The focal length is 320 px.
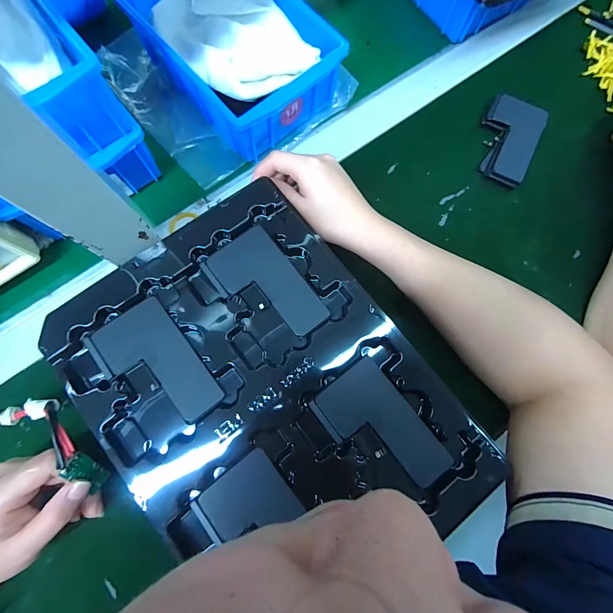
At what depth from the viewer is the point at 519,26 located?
379mm

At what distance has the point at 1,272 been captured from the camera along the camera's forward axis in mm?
283

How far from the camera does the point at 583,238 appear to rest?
1.064 feet

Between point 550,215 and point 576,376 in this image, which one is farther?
point 550,215

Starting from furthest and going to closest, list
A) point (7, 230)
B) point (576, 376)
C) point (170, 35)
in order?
point (170, 35), point (7, 230), point (576, 376)

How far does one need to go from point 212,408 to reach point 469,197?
31.9 cm

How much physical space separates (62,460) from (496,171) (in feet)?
1.48

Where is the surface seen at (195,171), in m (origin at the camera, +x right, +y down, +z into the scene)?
(-0.115, -0.141, 0.331)

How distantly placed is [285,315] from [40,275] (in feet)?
0.83

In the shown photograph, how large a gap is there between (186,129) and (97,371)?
26.5 cm

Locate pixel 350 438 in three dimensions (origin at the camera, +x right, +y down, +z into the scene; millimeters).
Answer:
(32, 95, 228)

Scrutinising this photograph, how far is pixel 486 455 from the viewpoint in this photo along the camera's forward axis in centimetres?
22.1

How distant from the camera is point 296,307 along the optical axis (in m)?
0.25

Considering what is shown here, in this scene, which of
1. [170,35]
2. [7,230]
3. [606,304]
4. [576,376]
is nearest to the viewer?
[576,376]

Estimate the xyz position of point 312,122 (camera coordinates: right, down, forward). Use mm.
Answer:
(7, -202, 348)

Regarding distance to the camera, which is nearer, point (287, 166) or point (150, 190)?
point (287, 166)

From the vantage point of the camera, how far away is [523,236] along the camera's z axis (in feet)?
1.08

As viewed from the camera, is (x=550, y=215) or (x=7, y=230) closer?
(x=7, y=230)

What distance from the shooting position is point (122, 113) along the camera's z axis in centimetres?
25.3

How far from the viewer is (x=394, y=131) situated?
34.7 centimetres

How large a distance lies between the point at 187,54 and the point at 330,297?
0.29 metres

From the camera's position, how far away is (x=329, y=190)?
26.4cm

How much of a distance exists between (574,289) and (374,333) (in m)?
0.23
